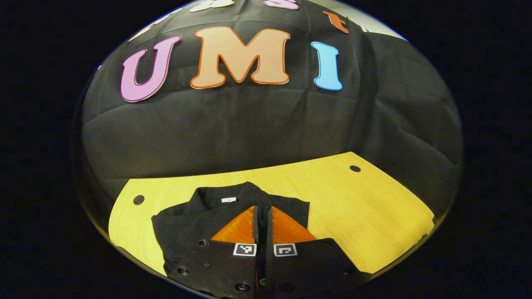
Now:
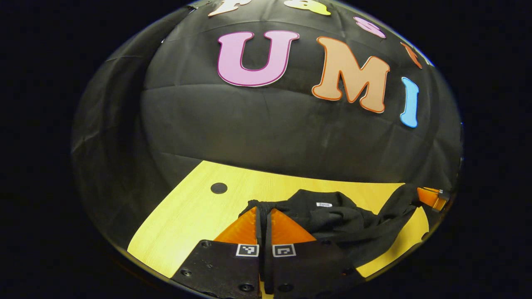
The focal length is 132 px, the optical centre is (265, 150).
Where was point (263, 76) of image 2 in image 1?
[151, 86]
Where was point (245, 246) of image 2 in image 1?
on the gripper
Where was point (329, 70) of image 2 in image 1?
[206, 58]
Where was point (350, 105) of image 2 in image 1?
[241, 85]
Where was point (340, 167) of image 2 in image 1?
[252, 154]
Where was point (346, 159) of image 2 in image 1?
[255, 143]
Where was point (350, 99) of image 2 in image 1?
[238, 79]
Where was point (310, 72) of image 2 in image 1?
[190, 66]
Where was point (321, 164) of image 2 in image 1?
[229, 156]
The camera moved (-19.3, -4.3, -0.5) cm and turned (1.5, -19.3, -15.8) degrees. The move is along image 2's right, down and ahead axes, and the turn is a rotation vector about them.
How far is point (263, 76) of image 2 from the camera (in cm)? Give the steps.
In image 1: (151, 86)
Lens distortion: too large to triangulate
Depth ≈ 37.8 cm
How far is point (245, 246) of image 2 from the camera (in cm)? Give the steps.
In image 1: it moves with the camera, so can't triangulate
Depth ≈ 6.2 cm
